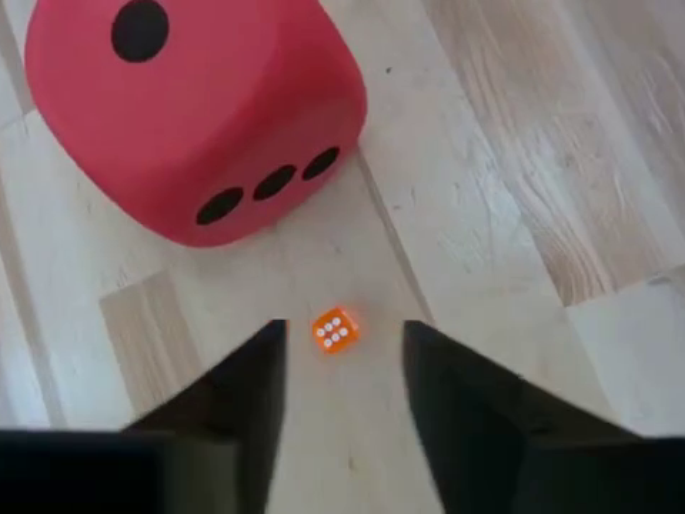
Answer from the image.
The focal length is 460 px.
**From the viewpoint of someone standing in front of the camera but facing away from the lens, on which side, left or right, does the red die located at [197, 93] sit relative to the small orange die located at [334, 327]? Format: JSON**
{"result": "left"}

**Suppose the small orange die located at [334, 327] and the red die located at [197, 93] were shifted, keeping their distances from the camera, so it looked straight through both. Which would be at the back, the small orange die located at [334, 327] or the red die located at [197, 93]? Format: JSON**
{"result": "the small orange die"}

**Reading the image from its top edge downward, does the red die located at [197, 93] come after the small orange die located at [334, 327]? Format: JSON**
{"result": "no"}

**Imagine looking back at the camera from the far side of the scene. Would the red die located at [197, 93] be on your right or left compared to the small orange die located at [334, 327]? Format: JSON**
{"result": "right"}

